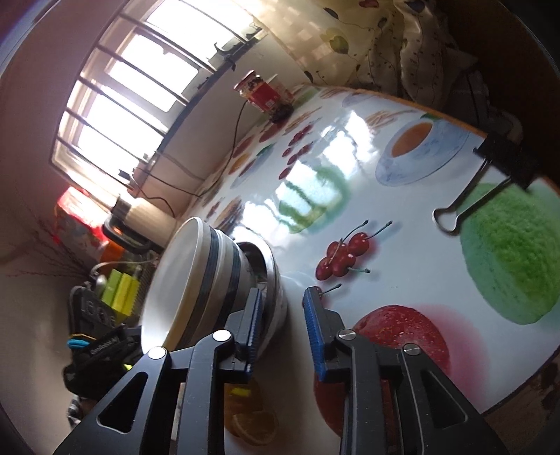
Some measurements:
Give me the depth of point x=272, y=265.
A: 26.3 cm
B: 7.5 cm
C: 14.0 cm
C
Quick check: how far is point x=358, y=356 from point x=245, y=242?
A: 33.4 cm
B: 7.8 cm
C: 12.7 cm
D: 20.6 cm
C
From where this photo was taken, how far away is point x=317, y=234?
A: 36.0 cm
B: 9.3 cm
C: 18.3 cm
C
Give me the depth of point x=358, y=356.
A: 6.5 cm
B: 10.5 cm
A
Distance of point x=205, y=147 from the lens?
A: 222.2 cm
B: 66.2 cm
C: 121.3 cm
B
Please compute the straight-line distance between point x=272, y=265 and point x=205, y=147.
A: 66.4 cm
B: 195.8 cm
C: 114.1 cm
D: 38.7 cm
A
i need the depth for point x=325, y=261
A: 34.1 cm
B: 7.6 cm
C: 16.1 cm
C
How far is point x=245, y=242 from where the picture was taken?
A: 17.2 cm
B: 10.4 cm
A
